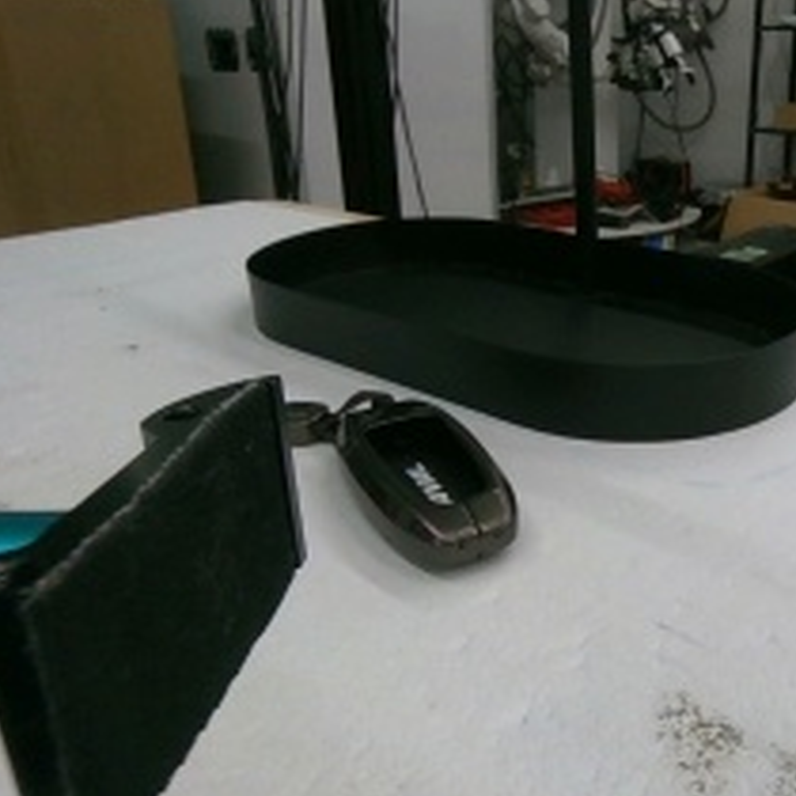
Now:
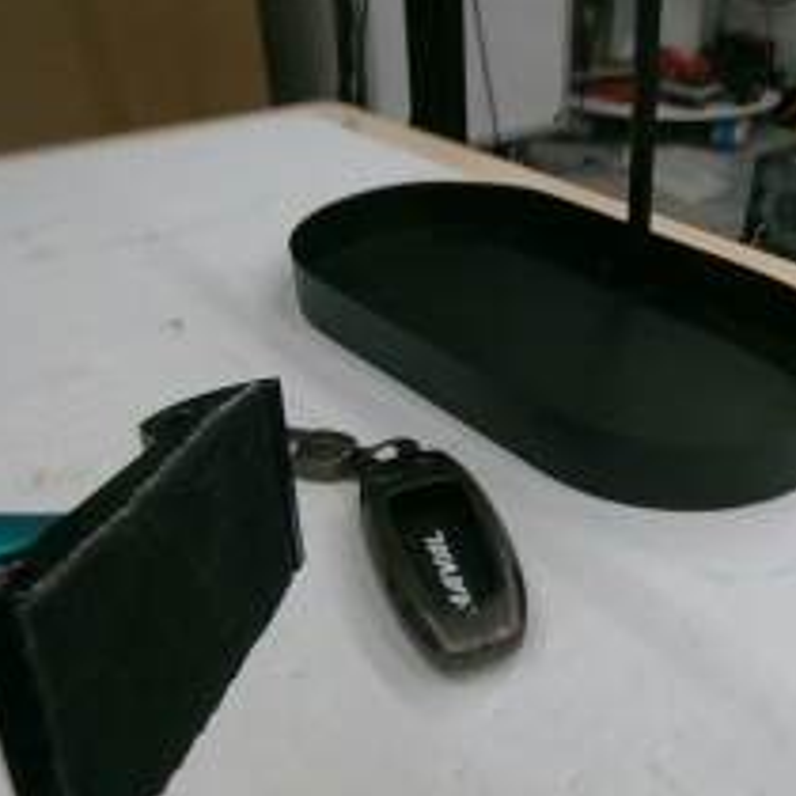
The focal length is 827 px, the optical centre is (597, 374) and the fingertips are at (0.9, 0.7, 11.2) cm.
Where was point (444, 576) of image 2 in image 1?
[429, 493]
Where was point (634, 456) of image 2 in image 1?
[609, 395]
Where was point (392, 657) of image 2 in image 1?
[380, 566]
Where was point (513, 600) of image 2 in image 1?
[503, 499]
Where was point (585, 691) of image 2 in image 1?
[584, 575]
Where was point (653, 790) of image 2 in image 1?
[665, 642]
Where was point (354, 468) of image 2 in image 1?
[325, 428]
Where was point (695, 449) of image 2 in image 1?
[669, 369]
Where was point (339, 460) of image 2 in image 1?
[308, 421]
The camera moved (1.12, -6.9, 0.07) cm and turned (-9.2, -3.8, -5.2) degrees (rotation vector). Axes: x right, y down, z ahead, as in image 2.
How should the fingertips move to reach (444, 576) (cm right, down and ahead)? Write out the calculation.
Match in image 1: (429, 493)
Lens distortion: small
With the camera's turn undone = (429, 493) rotated by (9.2, 3.8, 5.2) degrees = (483, 346)
Parallax in y = 346 - 576 = -230 px
Pixels from centre = 346 - 374 = -28 px
Depth = (focal length * move down - pixels from centre * move ahead) / parallax = (827 * (-6.9) - (-28) * 0.07) / (-230) = (-5706.3 - (-1.96)) / (-230) = -5704.34 / (-230) = 24.8 cm
Right of the camera = (x - centre x) * depth / focal length = (444 - 597) * 24.8 / 827 = -4.6 cm
Down from the camera = (y - centre y) * depth / focal length = (576 - 374) * 24.8 / 827 = 6.1 cm
From the fingertips = (right, down, depth) - fingertips = (-4.6, 6.1, 24.8) - (0.9, 0.7, 11.2) = (-5.5, 5.4, 13.6) cm
If I closed now, would that point be between the fingertips? no
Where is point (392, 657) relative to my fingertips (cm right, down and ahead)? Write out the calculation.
Match in image 1: (380, 566)
Lens distortion: small
With the camera's turn undone = (380, 566) rotated by (9.2, 3.8, 5.2) degrees = (432, 411)
Parallax in y = 411 - 657 = -246 px
Pixels from centre = 411 - 374 = 37 px
Depth = (focal length * move down - pixels from centre * move ahead) / parallax = (827 * (-6.9) - 37 * 0.07) / (-246) = (-5706.3 - 2.59) / (-246) = -5708.89 / (-246) = 23.2 cm
Right of the camera = (x - centre x) * depth / focal length = (392 - 597) * 23.2 / 827 = -5.8 cm
Down from the camera = (y - centre y) * depth / focal length = (657 - 374) * 23.2 / 827 = 7.9 cm
From the fingertips = (right, down, depth) - fingertips = (-5.8, 7.9, 23.2) - (0.9, 0.7, 11.2) = (-6.7, 7.2, 12.0) cm
If I closed now, would that point be between the fingertips? no
